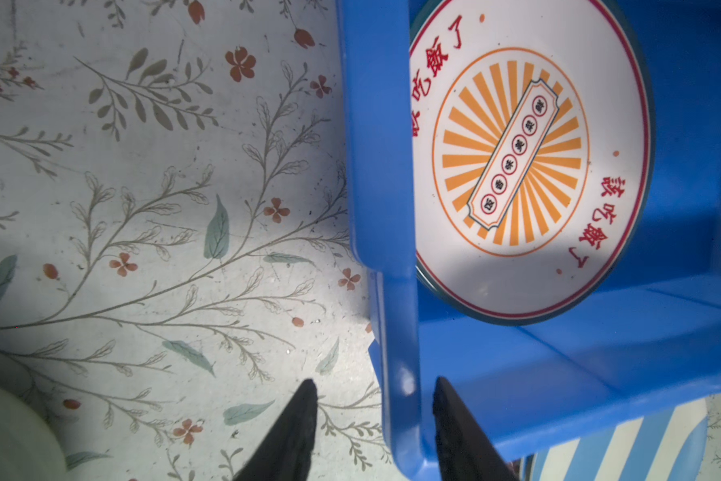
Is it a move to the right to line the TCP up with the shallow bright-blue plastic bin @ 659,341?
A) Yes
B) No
A
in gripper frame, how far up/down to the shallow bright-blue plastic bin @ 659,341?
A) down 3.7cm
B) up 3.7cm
A
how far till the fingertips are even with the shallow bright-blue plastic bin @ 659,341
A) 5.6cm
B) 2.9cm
A
